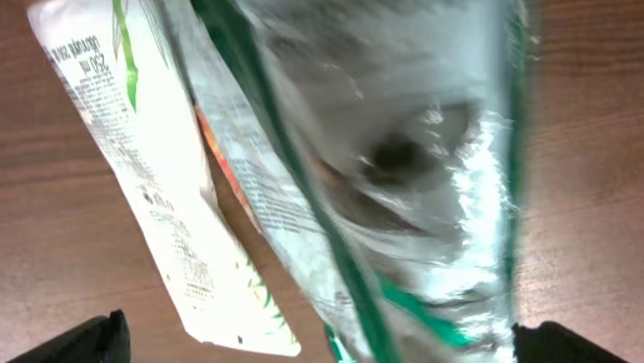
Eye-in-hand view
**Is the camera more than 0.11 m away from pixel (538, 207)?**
yes

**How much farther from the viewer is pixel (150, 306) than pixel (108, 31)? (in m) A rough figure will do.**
0.10 m

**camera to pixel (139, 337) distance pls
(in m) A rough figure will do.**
0.25 m

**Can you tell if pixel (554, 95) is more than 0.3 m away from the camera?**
no

